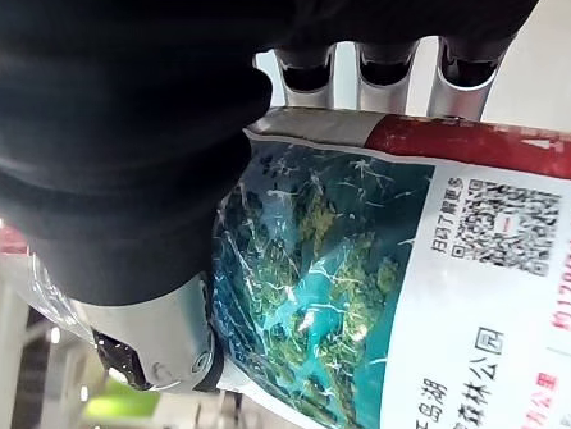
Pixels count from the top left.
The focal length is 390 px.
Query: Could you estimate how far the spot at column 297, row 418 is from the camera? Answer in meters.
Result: The depth is 0.087 meters.
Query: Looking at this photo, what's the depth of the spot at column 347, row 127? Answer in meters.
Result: I'd estimate 0.083 meters.
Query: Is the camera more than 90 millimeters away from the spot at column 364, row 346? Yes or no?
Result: no
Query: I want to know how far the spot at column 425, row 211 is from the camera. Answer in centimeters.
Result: The spot at column 425, row 211 sits about 6.7 centimeters away.
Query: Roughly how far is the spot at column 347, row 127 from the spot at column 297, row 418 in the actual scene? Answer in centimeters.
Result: Best guess: 6.7 centimeters.
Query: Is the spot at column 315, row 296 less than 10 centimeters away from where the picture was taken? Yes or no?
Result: yes
